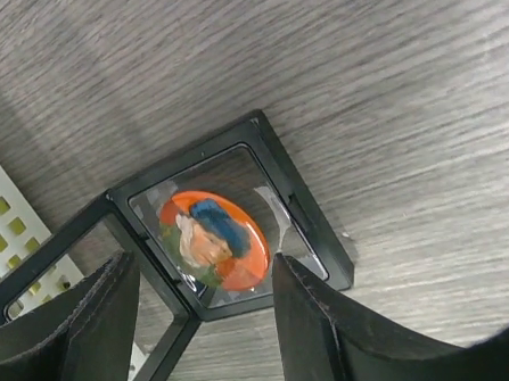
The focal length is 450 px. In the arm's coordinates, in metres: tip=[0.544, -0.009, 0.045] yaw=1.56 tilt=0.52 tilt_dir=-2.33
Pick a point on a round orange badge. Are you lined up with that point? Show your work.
Round orange badge: at (212, 240)
Going straight down, the gripper lands at: (214, 243)
Error right in the image ≈ -0.001 m
Error up in the image ≈ 0.001 m
Image right, in the arm's axes = (cos(yaw), sin(yaw)) = (cos(1.56), sin(1.56)) = (0.011, 1.000)
Image up, in the arm's axes = (-sin(yaw), cos(yaw)) = (-1.000, 0.011)
Move = error right × image right + error up × image up = -0.001 × (0.011, 1.000) + 0.001 × (-1.000, 0.011) = (-0.001, -0.001) m
Target = tip + move = (0.544, -0.009) + (-0.001, -0.001) = (0.543, -0.010) m
Distance to move = √((-0.001)² + (-0.001)²) = 0.001 m
Lined up (within 0.02 m)? 0.001 < 0.02, so yes
